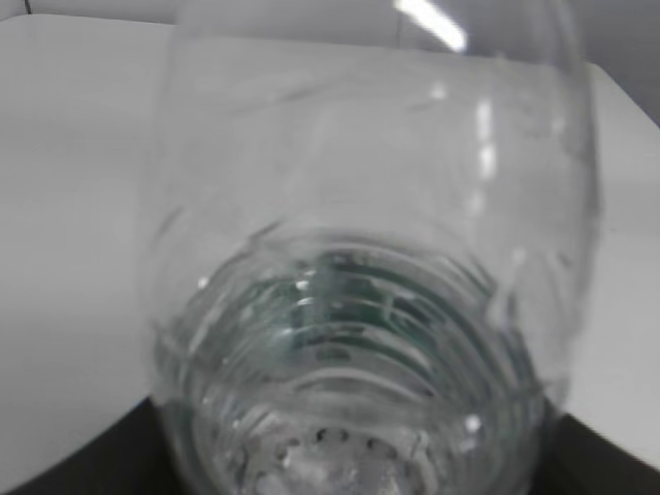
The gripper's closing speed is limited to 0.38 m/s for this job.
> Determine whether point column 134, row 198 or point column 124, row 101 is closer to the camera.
point column 134, row 198
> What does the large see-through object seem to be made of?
clear plastic or glass
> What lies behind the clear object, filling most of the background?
a plain pale grey surface
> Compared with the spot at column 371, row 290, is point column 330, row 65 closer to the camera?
no
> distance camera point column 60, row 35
approx. 51.3 cm
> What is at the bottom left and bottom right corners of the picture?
dark gripper fingers
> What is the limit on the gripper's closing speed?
The gripper's closing speed is limited to 0.38 m/s.
